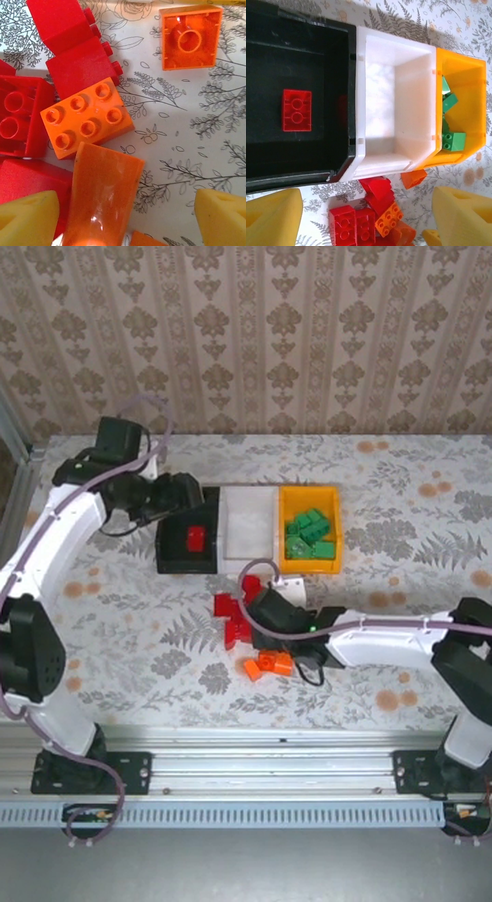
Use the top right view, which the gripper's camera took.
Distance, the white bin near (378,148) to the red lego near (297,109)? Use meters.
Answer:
0.142 meters.
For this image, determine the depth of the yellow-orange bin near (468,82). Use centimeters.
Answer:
34.8 centimeters.
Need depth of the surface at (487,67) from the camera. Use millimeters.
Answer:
473 millimeters.
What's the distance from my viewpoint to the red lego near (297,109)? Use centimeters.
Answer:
23.3 centimeters.
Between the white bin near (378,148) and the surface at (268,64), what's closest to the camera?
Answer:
The surface at (268,64).
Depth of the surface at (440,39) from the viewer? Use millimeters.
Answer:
391 millimeters.
